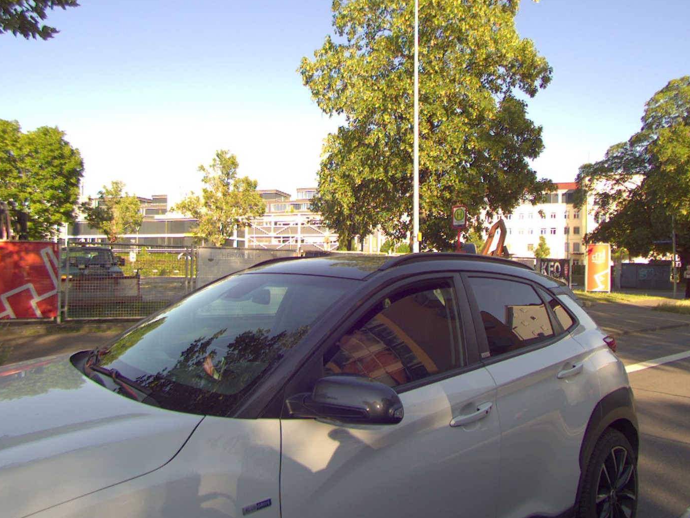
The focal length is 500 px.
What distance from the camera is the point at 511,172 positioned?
15650 millimetres

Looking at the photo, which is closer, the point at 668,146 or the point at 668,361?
the point at 668,361

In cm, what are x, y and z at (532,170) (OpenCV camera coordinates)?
(619, -285, 1729)

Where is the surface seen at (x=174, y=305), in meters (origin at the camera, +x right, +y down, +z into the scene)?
(-0.89, 0.23, 2.52)

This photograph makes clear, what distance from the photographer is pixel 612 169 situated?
40.5 meters

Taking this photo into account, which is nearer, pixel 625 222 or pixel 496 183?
pixel 496 183

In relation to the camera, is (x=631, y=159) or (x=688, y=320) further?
(x=631, y=159)

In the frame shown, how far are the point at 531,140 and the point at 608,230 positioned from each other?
29404 millimetres

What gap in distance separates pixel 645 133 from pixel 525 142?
3010 cm

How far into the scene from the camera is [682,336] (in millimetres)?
12700

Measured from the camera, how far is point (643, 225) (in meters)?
36.9

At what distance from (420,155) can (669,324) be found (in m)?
8.41

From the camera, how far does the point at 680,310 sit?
19.3m

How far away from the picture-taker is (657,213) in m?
35.8

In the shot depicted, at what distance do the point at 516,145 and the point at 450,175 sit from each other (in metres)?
2.77

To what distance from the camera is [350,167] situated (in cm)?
1645

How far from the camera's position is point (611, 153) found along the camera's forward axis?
41696 mm

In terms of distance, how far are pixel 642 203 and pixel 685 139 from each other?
18549 mm

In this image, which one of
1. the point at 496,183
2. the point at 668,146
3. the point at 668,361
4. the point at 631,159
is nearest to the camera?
the point at 668,361

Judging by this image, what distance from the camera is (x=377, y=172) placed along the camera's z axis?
16.3 m

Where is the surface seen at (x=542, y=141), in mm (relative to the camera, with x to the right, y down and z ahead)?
(5952, -3430, 15768)

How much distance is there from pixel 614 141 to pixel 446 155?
32.1 m

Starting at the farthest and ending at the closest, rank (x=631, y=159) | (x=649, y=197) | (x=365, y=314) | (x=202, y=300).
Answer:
(x=649, y=197) → (x=631, y=159) → (x=365, y=314) → (x=202, y=300)
